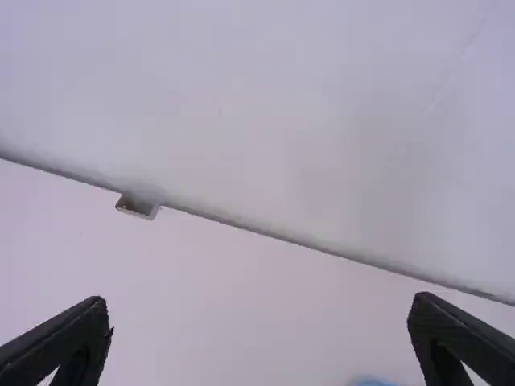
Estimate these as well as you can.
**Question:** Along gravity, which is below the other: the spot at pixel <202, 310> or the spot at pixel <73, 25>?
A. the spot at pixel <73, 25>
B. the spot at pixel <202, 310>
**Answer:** B. the spot at pixel <202, 310>

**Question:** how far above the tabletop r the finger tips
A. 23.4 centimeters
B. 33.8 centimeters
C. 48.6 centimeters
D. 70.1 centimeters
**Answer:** B. 33.8 centimeters

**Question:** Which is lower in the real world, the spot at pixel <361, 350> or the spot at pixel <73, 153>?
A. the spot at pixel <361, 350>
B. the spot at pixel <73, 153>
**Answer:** A. the spot at pixel <361, 350>

